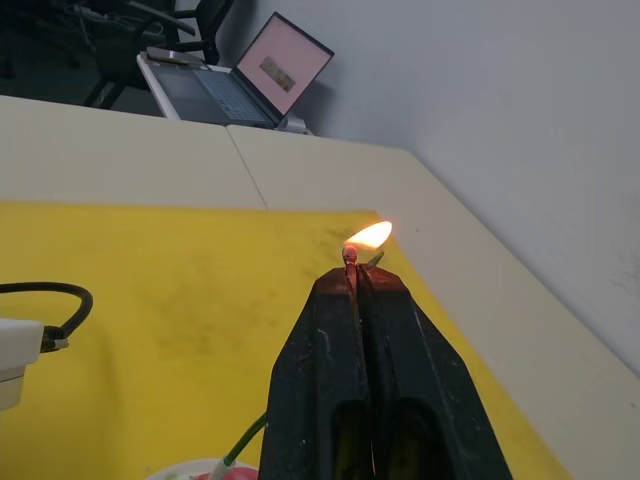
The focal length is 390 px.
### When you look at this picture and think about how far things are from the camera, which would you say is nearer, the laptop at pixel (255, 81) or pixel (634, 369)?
pixel (634, 369)

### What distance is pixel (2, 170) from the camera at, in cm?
33.6 centimetres

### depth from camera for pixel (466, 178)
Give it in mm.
691 millimetres

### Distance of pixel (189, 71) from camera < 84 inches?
yes

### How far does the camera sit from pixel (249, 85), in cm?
104.5 centimetres

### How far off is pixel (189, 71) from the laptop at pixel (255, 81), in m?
0.175 metres

